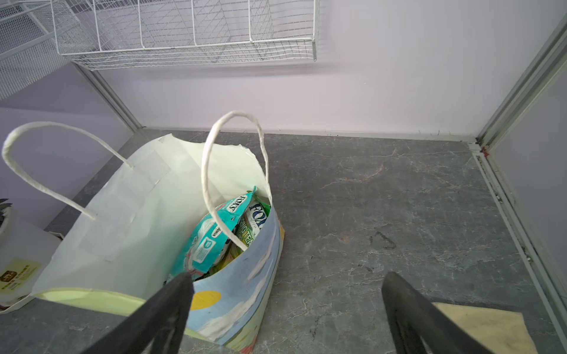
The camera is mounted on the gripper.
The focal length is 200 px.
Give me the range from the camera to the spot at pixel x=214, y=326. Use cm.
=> ~20.5cm
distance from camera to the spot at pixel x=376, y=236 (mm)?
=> ~414mm
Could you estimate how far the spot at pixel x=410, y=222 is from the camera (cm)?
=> ~42.2cm
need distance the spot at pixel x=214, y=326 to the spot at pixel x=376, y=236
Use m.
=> ~0.334m
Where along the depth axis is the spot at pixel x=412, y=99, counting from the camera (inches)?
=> ~20.7in
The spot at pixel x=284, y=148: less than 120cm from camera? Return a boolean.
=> true
